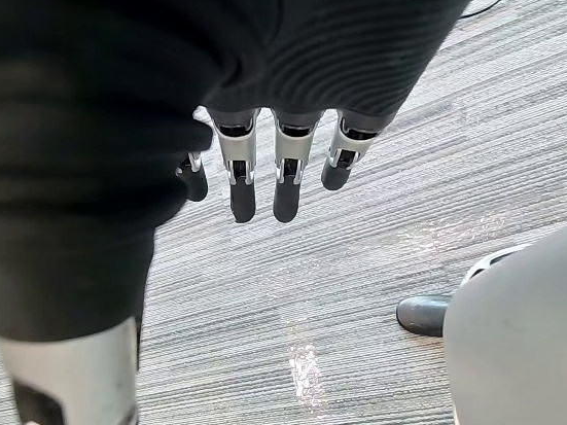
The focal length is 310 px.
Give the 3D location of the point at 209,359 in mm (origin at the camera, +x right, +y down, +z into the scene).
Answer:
(-152, 301, 615)

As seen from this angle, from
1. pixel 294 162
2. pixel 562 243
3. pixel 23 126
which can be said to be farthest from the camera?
pixel 562 243

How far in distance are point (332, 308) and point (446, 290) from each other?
7.29 inches

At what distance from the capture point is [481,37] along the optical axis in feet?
1.944

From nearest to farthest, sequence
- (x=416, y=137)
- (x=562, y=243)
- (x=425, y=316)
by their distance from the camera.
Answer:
(x=562, y=243) < (x=425, y=316) < (x=416, y=137)

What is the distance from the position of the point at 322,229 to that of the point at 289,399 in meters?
0.316

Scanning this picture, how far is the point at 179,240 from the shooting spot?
0.704 meters

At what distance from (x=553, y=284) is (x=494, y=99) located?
512mm

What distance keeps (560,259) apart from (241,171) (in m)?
0.163

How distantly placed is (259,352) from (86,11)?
2.046 ft

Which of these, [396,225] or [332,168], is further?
[396,225]

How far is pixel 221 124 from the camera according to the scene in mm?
102

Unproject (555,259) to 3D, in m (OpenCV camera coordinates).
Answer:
(0.136, 0.024, 0.162)

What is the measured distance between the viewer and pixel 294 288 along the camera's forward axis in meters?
0.589

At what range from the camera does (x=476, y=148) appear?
54.8 cm

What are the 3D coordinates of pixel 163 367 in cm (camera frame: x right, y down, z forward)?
(-26.2, 33.8, 64.7)

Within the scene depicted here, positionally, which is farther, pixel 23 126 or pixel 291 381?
pixel 291 381

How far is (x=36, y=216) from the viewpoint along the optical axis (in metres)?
0.040

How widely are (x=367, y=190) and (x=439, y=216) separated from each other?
126mm

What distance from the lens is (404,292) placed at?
0.530 metres

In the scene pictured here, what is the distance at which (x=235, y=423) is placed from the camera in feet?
1.874

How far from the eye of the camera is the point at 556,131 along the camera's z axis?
52.0cm

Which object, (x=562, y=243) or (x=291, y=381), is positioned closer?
(x=562, y=243)
